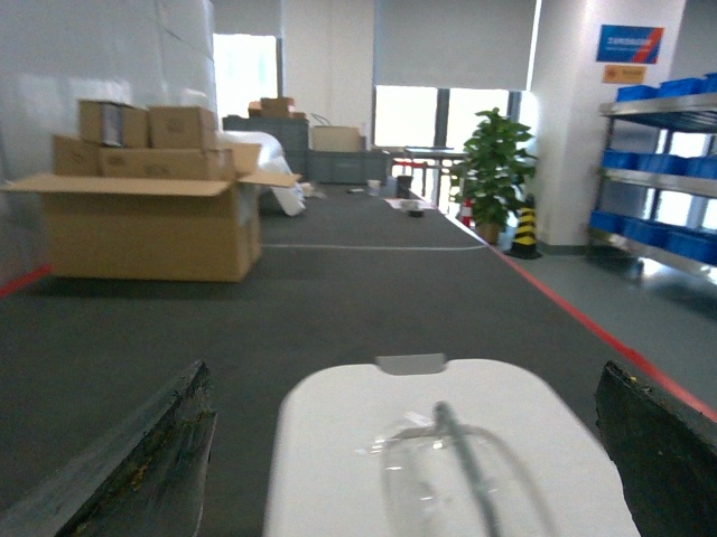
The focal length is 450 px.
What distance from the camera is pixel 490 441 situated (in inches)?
12.93

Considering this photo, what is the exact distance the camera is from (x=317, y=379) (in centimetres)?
39.6

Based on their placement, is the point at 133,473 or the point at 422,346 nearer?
the point at 133,473

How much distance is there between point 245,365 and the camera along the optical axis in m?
0.749

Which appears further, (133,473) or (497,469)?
(497,469)

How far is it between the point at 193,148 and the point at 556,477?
1.086 m

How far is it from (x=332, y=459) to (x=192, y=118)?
3.368 ft

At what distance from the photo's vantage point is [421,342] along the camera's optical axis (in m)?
0.852

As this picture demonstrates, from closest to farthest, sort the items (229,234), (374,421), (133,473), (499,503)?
(133,473) → (499,503) → (374,421) → (229,234)

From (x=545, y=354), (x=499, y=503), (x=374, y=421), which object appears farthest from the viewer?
(x=545, y=354)

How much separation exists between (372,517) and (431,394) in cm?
13.8

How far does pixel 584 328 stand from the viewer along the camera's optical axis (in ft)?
3.033

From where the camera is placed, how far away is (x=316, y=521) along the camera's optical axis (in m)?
0.258

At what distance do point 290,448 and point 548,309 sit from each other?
847 mm

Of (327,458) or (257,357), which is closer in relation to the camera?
(327,458)

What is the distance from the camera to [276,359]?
77.3cm

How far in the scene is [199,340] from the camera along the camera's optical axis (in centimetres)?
82.6

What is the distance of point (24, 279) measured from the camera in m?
1.106

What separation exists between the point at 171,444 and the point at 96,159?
3.926 feet

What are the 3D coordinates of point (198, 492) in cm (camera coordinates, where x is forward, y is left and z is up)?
(9.2, 3.4, -4.4)

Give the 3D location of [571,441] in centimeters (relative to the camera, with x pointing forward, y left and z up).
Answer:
(32.9, -15.2, -12.1)

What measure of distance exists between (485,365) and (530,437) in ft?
0.339

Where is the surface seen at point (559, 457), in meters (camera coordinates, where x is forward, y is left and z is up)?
(0.314, -0.136, -0.126)
